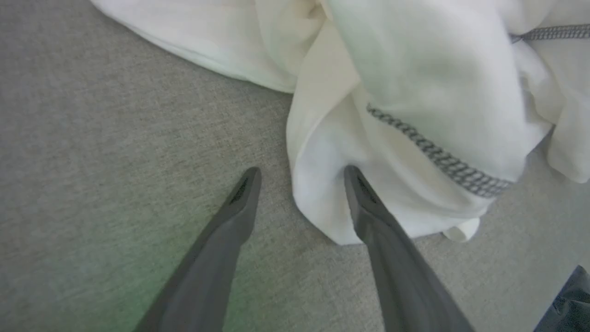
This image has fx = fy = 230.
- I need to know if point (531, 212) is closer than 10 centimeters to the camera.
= no
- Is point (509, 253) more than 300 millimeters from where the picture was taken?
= no
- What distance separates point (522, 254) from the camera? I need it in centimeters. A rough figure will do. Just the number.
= 14
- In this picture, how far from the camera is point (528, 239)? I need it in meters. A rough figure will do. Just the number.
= 0.15
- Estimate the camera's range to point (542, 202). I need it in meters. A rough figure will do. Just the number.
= 0.16
